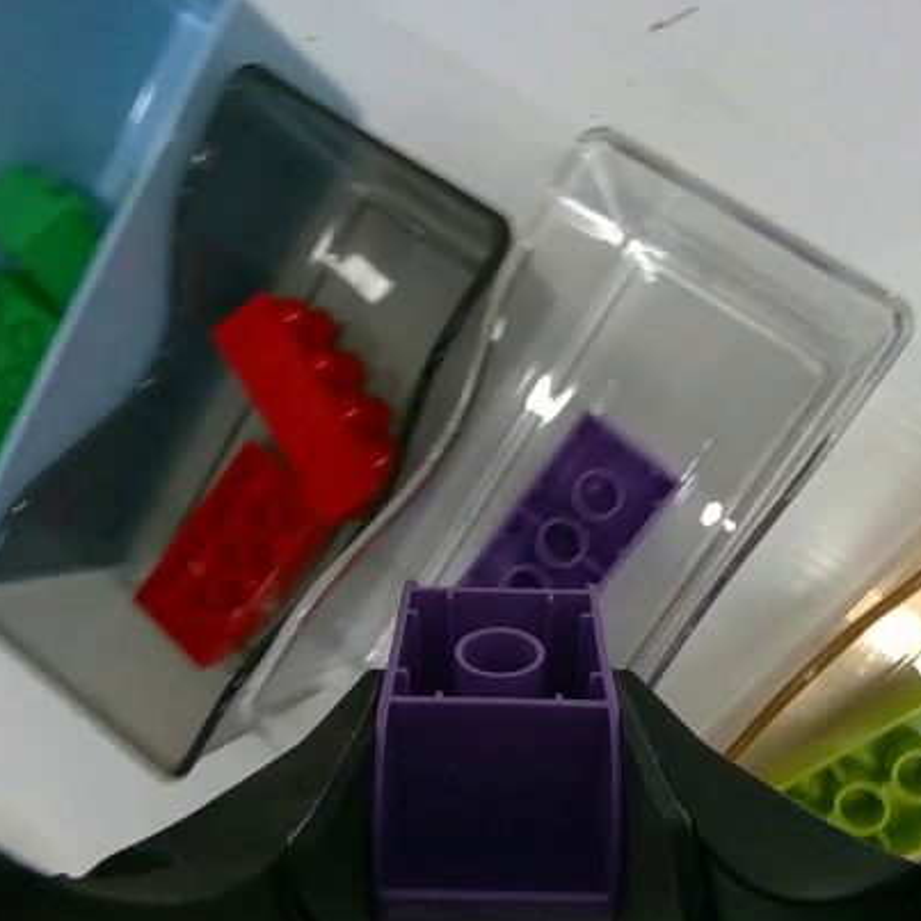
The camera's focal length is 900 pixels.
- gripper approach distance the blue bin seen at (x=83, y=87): 195 millimeters
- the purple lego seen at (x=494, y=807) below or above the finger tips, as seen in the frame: Below
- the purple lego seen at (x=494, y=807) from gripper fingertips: 36 millimeters
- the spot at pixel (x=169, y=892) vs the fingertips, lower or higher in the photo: Lower
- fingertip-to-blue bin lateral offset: Left 122 millimeters
